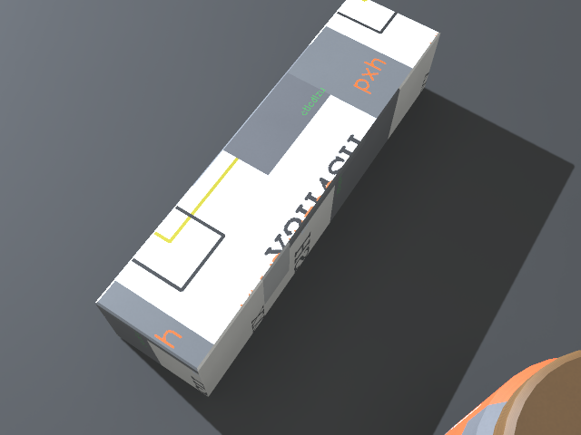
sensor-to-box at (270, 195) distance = 269 millimeters.
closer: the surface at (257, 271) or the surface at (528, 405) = The surface at (528, 405).
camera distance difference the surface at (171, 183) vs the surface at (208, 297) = 69 millimeters.
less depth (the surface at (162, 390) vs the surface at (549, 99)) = The surface at (162, 390).
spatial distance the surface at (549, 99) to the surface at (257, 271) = 188 millimeters.
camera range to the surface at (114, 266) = 298 millimeters.
